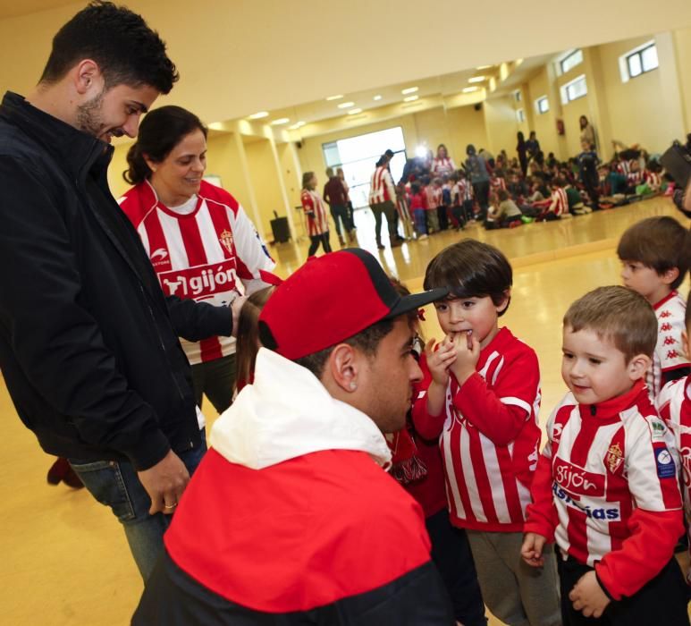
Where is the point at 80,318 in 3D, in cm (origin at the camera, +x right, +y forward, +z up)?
(-60, 141, -1)

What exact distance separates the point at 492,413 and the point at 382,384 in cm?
59

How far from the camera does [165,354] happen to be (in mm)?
1682

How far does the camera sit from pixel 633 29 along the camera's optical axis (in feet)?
27.8

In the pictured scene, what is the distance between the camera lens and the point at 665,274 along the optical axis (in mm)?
2285

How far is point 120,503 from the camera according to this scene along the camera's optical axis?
1.74 m

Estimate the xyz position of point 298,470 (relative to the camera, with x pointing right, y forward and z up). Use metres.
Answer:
(-0.06, 0.85, -0.22)

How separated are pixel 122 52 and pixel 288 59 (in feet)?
24.5

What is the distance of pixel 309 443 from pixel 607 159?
1317 centimetres

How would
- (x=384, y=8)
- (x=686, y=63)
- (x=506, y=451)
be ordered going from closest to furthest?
(x=506, y=451), (x=384, y=8), (x=686, y=63)

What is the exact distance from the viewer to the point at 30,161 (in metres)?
1.42

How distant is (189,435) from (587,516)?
1.08 m

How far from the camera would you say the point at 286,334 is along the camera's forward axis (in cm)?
107

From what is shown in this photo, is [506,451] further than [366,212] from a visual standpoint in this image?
No

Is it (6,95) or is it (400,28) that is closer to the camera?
(6,95)

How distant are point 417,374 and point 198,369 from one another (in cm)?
148

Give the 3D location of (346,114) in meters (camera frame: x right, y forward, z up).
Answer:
(0.01, 8.86, 2.85)

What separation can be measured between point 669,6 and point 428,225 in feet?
14.7

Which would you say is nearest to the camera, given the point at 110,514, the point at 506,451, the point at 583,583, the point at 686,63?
the point at 583,583

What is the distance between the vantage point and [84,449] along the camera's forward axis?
163 cm

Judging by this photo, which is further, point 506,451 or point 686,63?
point 686,63

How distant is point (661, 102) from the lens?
460 inches

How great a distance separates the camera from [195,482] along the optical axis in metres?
1.04
